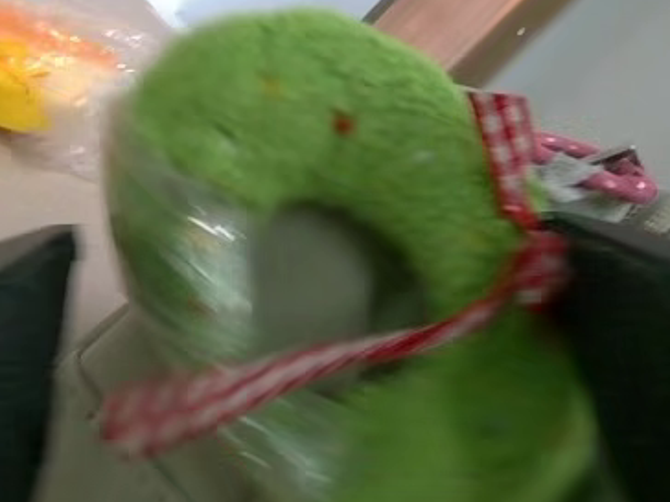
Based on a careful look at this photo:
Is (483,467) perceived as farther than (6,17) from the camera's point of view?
No

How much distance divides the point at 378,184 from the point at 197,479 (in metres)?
0.051

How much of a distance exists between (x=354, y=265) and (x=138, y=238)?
0.030 m

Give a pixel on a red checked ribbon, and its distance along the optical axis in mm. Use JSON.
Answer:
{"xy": [507, 153], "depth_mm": 103}

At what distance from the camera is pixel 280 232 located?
0.101 meters

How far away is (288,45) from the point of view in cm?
10.1

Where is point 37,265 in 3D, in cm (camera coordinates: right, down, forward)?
(-3.6, 0.2, 8.6)

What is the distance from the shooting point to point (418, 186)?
3.95 inches

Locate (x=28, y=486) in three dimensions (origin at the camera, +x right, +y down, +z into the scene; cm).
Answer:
(-3.3, 2.6, 7.7)

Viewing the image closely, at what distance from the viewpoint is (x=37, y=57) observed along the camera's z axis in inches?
11.07

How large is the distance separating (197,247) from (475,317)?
3.7 centimetres

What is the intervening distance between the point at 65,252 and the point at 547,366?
66 millimetres

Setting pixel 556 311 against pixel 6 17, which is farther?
pixel 6 17

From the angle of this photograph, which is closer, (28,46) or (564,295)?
(564,295)

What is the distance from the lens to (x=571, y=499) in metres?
0.097

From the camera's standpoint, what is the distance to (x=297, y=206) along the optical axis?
0.102 m

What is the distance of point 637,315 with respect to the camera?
0.084 metres

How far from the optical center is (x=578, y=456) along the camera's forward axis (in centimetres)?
9.7
